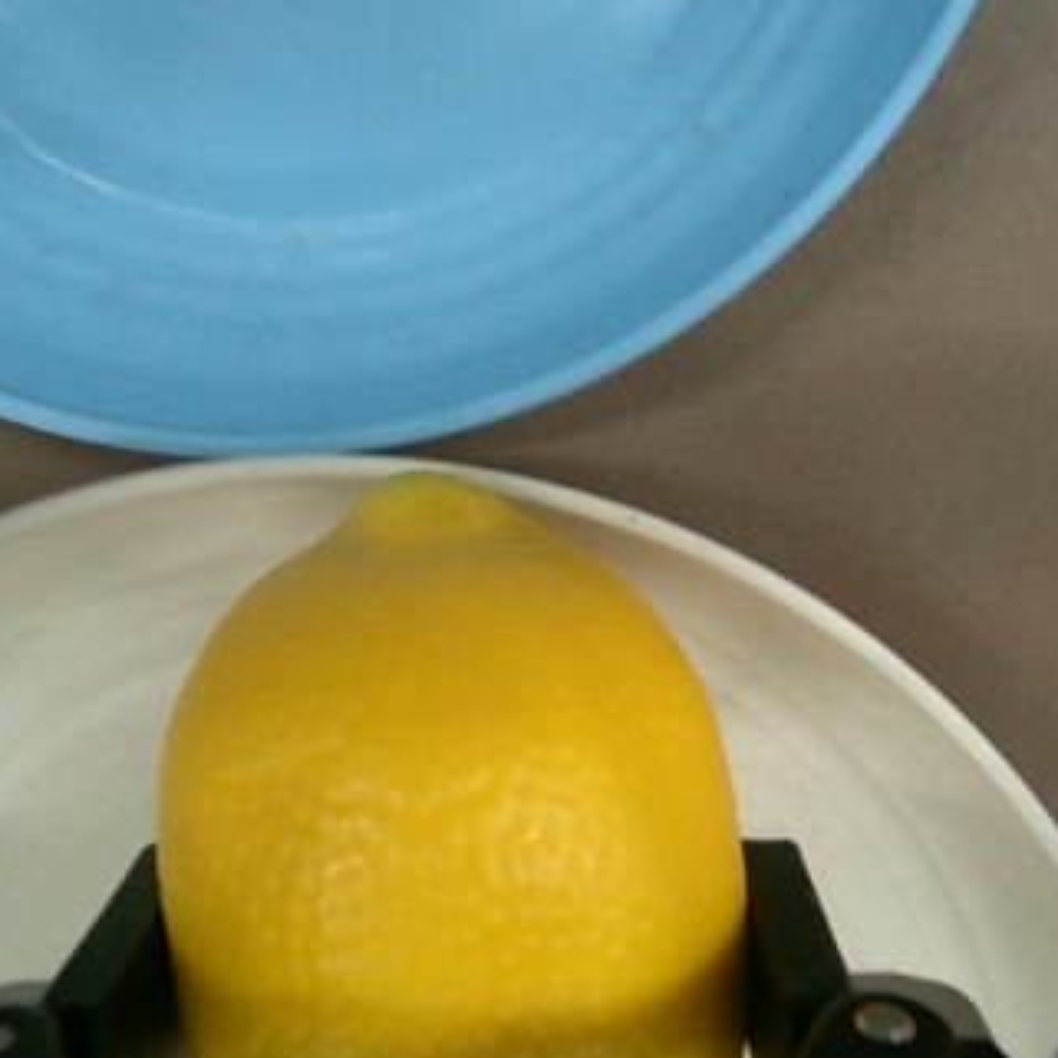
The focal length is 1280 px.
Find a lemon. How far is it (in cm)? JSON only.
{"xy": [456, 875], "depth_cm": 12.2}
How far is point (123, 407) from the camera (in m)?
0.163
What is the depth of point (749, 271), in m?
0.158
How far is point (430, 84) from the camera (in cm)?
17.5
